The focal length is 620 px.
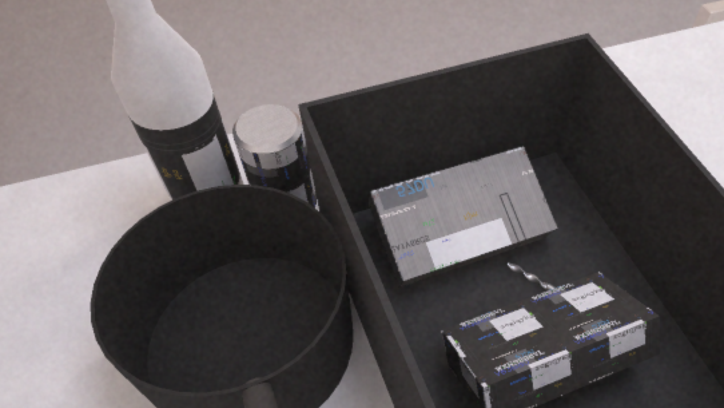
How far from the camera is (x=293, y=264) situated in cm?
66.5

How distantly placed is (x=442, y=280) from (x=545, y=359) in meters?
0.169

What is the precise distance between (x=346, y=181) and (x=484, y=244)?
0.515 feet

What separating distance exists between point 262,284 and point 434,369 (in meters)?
0.197

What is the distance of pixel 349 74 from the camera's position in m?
2.206

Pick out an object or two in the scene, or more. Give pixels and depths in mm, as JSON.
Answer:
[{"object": "box", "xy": [549, 345], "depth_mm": 508}, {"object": "can", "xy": [274, 150], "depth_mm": 609}, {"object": "pot", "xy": [233, 324], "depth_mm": 626}]

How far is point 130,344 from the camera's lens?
576mm

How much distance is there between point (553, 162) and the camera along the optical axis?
732mm

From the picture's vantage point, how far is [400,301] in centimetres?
62.9

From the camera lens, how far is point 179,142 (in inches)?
23.70

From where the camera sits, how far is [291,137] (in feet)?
2.017

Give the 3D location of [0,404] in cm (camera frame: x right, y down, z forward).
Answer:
(-31.7, 17.9, 59.8)

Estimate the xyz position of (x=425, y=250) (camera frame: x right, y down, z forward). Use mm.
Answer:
(63, 46, 614)

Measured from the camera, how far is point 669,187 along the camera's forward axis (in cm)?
54.3
